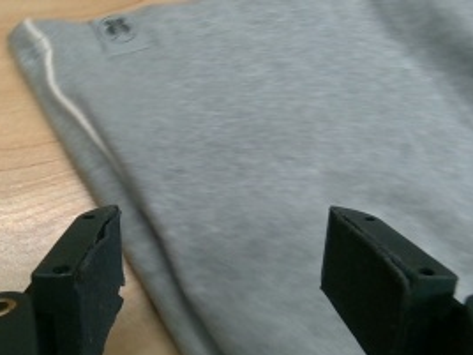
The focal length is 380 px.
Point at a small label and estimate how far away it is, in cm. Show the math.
Pixel: (120, 37)
Endpoints: (100, 40), (138, 29)
Span in pixels = sqrt((138 - 100)**2 + (40 - 29)**2) = 40 px
True span ~ 1.8 cm
Depth = focal length * true span / span in pixels = 380 * 1.8 / 40 = 17.1 cm
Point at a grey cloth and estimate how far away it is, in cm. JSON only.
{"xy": [269, 110], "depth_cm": 17.0}
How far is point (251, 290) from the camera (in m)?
0.117
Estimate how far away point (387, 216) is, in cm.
15.5
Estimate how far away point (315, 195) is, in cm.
15.1
